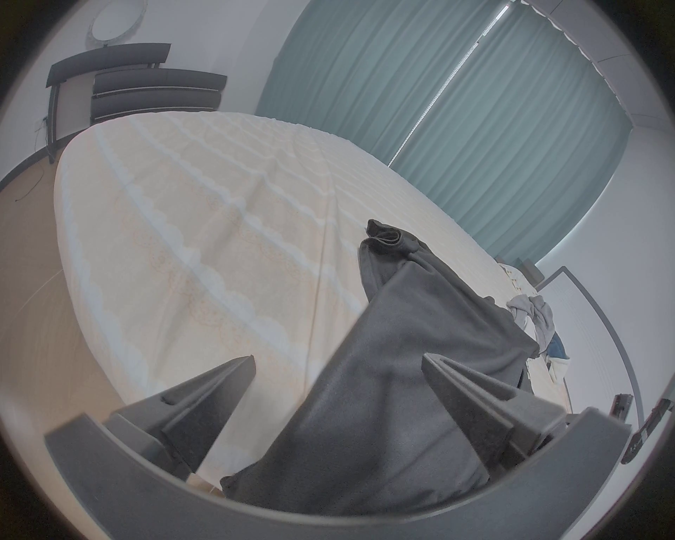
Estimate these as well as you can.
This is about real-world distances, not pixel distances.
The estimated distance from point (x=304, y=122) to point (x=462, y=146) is 56.4in.
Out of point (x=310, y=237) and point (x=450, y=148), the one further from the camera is point (x=450, y=148).
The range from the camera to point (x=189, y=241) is 4.8in.
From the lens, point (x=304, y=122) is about 57.6in away.
